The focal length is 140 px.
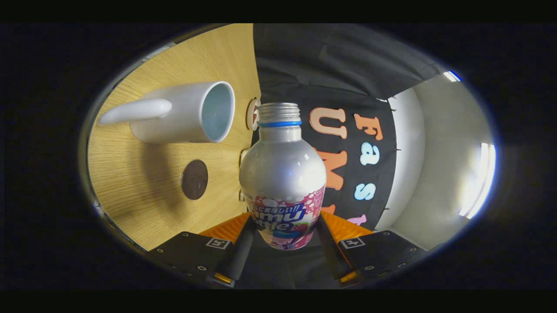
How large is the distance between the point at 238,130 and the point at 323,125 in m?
0.546

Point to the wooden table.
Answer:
(130, 182)

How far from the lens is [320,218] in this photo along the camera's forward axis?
0.125m

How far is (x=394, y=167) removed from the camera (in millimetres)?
875

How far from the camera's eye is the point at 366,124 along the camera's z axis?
82.9 cm

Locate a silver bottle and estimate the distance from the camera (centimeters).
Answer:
(283, 174), 8.6 centimeters

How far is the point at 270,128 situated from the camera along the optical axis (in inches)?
3.56

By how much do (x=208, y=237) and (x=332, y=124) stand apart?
90.6 centimetres

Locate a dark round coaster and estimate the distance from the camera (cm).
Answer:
(194, 179), 24.5 cm

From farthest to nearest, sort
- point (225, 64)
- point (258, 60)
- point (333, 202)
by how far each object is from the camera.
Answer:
1. point (333, 202)
2. point (258, 60)
3. point (225, 64)

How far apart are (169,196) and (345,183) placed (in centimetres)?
94.3

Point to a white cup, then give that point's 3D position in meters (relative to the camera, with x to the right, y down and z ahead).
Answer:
(182,113), at (-0.092, -0.052, 0.100)

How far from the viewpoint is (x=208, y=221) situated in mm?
305

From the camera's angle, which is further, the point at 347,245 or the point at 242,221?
the point at 242,221

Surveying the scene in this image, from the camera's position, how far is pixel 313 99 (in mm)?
802

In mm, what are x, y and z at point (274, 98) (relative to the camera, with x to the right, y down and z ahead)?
(-49, -459, 804)

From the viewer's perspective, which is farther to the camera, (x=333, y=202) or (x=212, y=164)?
(x=333, y=202)

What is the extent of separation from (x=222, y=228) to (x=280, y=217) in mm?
51

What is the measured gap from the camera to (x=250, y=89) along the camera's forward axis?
55.1cm

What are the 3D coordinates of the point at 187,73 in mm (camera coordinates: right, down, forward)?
(-151, -161, 141)

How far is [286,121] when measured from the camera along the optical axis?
88 mm
